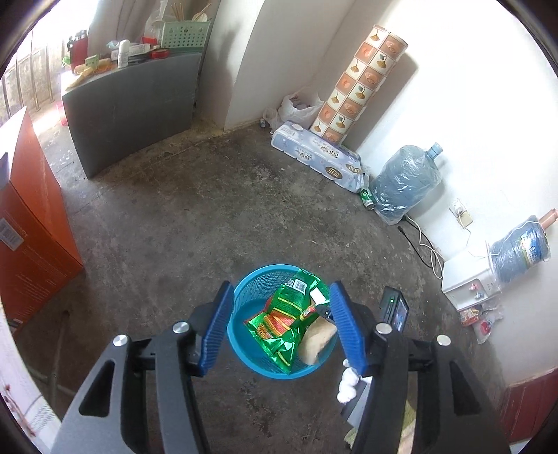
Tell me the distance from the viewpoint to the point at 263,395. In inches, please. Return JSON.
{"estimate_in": 19.3}
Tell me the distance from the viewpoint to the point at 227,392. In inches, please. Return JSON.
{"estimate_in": 18.2}
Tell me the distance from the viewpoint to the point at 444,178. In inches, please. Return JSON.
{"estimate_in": 34.8}
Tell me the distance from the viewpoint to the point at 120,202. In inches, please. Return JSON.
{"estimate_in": 23.6}
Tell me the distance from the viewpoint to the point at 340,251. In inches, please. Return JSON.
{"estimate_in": 32.5}
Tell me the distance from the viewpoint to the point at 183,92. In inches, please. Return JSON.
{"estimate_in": 25.9}
